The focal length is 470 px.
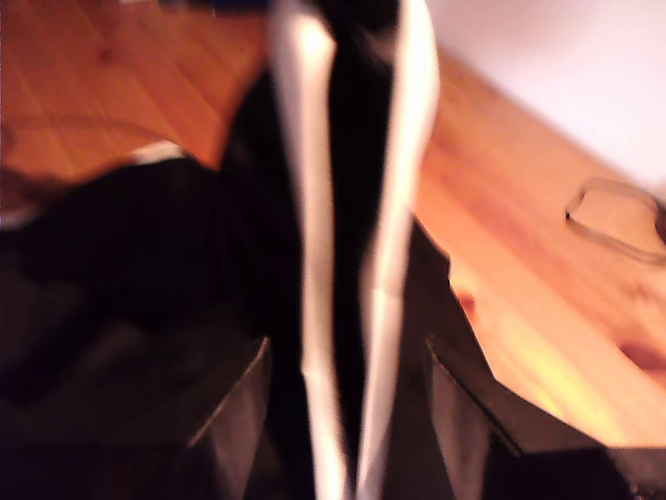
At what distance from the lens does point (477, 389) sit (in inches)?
3.85

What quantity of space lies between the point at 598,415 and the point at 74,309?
13.37 inches

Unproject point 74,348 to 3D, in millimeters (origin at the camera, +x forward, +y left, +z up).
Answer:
(263, 146, -55)

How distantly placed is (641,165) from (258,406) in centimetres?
56.6

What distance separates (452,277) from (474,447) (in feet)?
0.951

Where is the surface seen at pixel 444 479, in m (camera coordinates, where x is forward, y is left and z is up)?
(0.250, -0.055, -0.121)

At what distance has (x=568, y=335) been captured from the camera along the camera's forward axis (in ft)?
1.182

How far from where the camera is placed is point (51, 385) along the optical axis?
247 millimetres

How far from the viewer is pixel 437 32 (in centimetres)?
70.2

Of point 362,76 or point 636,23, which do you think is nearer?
point 362,76

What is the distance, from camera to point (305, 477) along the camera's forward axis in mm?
239

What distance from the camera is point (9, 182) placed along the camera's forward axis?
1.153ft

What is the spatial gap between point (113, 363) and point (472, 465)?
0.224 meters

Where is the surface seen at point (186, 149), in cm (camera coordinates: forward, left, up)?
(41.7, 13.4, 8.9)

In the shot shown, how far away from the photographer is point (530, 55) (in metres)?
0.599

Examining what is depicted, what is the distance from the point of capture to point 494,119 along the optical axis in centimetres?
56.8

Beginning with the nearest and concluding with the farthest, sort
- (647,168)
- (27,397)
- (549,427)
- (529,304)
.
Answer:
1. (549,427)
2. (27,397)
3. (529,304)
4. (647,168)

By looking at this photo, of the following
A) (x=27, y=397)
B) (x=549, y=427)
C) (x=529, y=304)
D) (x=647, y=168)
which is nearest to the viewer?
(x=549, y=427)

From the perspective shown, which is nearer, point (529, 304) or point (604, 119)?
point (529, 304)

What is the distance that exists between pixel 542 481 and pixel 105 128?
1.440 feet

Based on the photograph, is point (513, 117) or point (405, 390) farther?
point (513, 117)

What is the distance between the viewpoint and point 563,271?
0.410 metres

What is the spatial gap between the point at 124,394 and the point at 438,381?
19.7 cm
